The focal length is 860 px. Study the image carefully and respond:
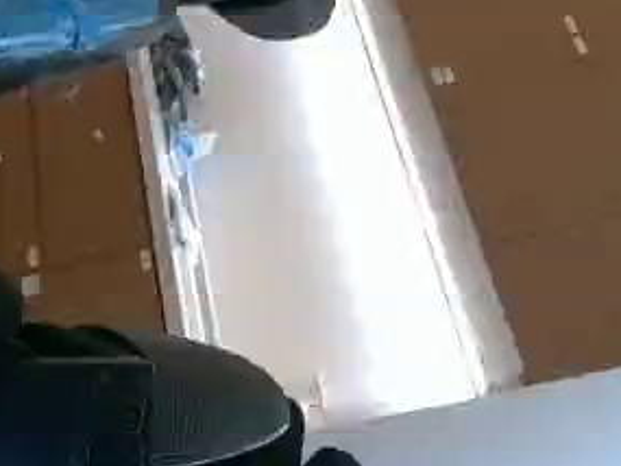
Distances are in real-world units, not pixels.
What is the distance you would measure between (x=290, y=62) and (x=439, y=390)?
42.54 inches

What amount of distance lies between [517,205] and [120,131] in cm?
94.3

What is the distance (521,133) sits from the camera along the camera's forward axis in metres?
1.98

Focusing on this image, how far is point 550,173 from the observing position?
6.322 ft

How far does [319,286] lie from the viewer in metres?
2.28

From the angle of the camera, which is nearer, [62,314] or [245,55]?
[62,314]

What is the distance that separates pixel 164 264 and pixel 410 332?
0.67 m

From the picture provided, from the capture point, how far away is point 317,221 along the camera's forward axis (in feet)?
7.77

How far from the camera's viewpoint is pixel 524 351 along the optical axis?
174.7cm

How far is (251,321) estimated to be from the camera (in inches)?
88.41

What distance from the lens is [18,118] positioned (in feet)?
6.88

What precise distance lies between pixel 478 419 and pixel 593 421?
124 mm

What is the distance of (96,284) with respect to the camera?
6.247 feet

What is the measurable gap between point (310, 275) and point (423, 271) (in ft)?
0.96

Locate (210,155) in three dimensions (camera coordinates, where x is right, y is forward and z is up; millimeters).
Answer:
(-293, 2473, 225)

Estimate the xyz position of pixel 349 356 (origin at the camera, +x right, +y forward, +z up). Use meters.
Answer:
(0.093, 2.196, -0.310)

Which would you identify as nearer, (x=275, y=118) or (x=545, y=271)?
(x=545, y=271)

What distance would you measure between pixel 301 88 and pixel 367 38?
0.27m

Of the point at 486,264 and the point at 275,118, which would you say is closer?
the point at 486,264

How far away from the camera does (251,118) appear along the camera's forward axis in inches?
99.38

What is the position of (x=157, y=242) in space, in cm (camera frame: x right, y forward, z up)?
(-35.2, 194.3, -2.3)
